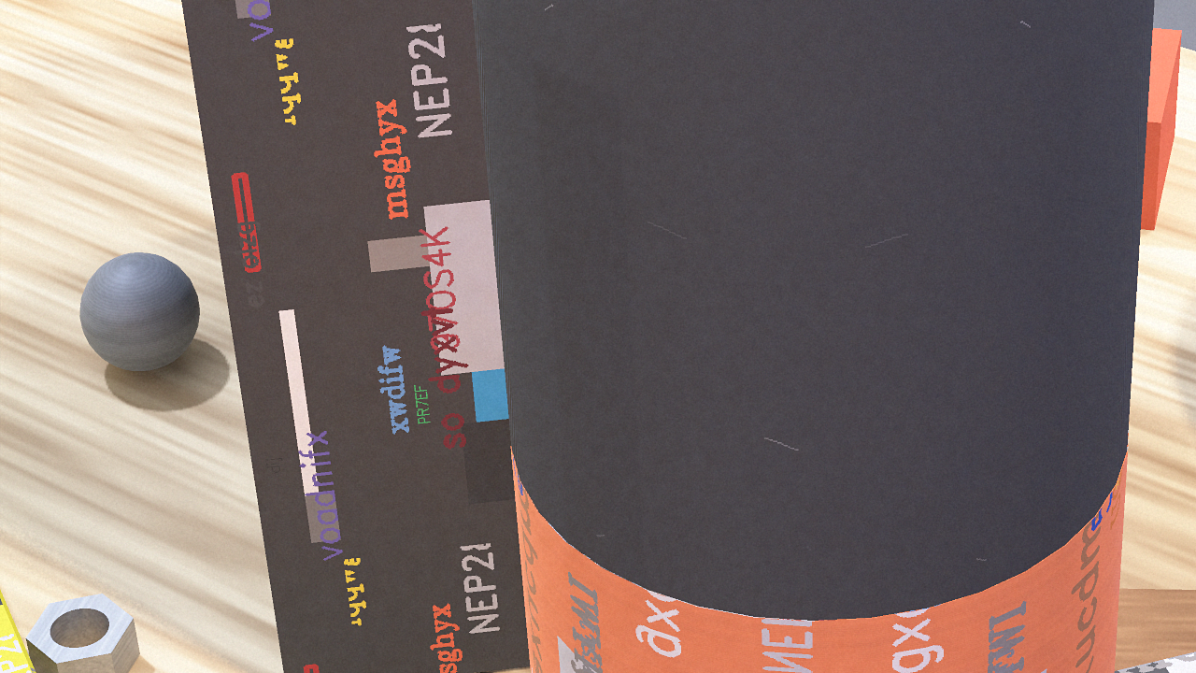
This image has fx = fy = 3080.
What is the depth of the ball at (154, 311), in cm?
69.3
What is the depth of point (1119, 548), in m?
0.44
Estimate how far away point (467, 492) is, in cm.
60.2
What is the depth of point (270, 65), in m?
0.54
